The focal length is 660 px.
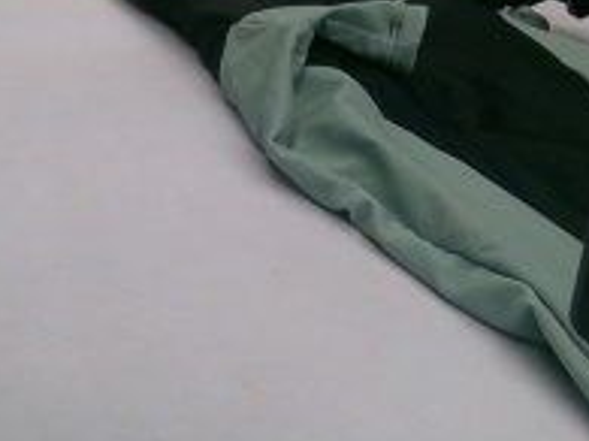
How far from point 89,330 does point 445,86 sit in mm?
248

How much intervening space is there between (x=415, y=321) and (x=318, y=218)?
0.057m

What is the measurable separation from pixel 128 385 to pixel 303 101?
0.166 m

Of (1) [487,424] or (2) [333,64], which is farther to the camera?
(2) [333,64]

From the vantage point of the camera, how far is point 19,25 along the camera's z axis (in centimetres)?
34.8

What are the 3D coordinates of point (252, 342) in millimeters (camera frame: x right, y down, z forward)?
(-13, 36, 197)

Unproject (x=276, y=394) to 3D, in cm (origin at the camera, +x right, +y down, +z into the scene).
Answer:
(-0.6, 4.7, 18.4)

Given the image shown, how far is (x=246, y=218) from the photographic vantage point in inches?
9.76

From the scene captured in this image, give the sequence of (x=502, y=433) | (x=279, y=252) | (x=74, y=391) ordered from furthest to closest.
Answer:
(x=279, y=252)
(x=502, y=433)
(x=74, y=391)

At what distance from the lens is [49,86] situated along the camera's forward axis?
0.974 feet

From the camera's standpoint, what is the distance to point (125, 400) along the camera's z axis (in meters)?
0.167

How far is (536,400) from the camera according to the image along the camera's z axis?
0.210 m

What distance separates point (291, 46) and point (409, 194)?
0.303 ft

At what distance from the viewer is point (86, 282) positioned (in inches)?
7.76

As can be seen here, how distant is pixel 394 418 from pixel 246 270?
67 millimetres

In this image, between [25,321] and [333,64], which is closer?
[25,321]

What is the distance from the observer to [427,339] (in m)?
0.219

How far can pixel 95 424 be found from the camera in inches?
6.26

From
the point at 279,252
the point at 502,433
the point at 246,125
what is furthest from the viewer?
the point at 246,125

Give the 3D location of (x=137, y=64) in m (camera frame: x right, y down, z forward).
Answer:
(-0.084, -0.084, 0.341)

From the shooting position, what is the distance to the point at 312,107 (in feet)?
0.962

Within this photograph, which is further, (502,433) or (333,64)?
(333,64)

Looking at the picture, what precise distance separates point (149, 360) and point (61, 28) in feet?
0.828
